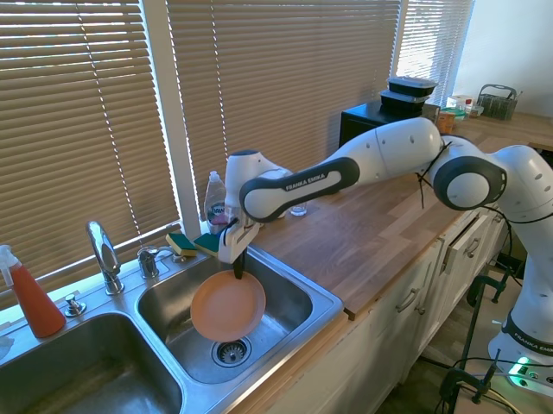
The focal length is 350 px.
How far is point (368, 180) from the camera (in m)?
0.731
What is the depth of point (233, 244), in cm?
83.2
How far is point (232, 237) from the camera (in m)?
0.824
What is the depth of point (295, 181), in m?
0.714
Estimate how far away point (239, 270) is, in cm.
94.5
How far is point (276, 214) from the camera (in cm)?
73.8
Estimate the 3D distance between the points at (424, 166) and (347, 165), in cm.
16.7
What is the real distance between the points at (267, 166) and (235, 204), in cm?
12.3
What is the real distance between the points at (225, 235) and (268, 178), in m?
0.172
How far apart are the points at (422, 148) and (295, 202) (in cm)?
26.9
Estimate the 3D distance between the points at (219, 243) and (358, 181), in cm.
35.4
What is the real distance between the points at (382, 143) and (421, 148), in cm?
7.4
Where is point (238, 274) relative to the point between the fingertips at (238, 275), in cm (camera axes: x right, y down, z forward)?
-0.1, -0.4, -1.0
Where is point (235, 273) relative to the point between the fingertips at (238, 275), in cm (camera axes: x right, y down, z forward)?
-0.9, -0.6, -0.9
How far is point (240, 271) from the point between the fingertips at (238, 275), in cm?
2.6
